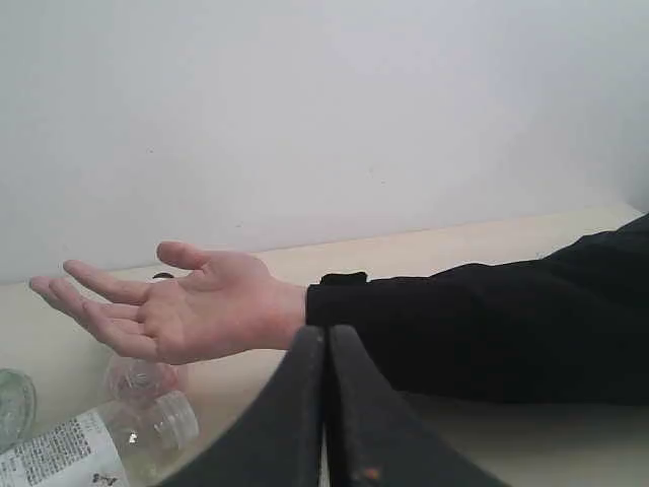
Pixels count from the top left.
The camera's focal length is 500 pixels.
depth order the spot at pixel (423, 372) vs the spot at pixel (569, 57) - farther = the spot at pixel (569, 57)
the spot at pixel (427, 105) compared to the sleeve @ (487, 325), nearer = the sleeve @ (487, 325)
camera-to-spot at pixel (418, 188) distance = 701 millimeters
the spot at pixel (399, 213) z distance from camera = 717 millimeters
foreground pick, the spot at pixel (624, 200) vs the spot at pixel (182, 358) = the spot at pixel (182, 358)
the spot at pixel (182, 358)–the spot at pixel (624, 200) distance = 661 millimeters
